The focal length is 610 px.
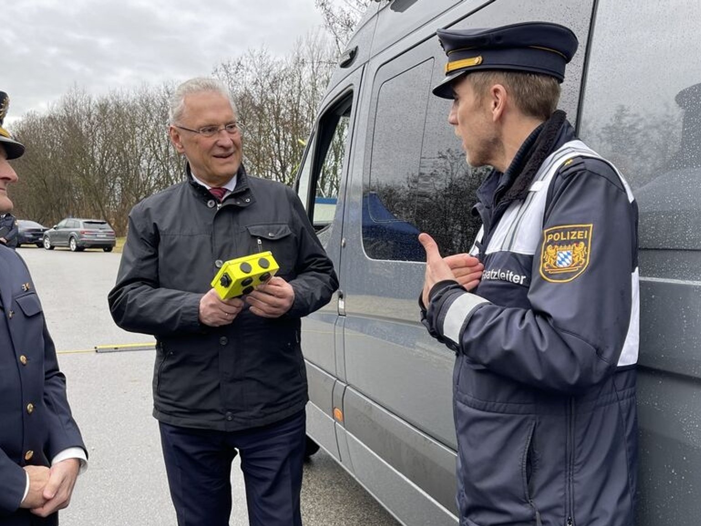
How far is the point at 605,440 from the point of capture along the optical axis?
3.90 feet

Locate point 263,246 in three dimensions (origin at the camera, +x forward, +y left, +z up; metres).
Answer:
(2.17, 0.31, 0.06)

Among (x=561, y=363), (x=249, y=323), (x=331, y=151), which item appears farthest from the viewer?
(x=331, y=151)

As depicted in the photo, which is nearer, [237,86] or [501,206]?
[501,206]

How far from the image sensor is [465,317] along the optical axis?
125cm

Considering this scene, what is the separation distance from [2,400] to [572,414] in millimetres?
1374

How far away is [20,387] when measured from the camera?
1.64m

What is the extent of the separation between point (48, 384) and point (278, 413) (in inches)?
28.6

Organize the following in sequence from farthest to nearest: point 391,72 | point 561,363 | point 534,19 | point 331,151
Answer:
point 331,151
point 391,72
point 534,19
point 561,363

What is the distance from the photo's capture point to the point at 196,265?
2.13 metres

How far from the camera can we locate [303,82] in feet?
61.9

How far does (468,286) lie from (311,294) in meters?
0.89

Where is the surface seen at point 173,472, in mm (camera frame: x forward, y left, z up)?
(2200, 624, -742)

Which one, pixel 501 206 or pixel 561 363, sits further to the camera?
pixel 501 206

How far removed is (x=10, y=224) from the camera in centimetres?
1410

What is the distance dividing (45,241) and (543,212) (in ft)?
104

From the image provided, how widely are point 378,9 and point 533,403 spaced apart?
7.39ft

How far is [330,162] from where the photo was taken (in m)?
3.51

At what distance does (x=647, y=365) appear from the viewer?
1273 millimetres

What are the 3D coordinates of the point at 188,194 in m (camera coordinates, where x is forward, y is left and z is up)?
(2.21, 0.57, 0.24)

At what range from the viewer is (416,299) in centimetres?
218

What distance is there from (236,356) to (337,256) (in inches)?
43.2

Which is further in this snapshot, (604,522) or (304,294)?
(304,294)
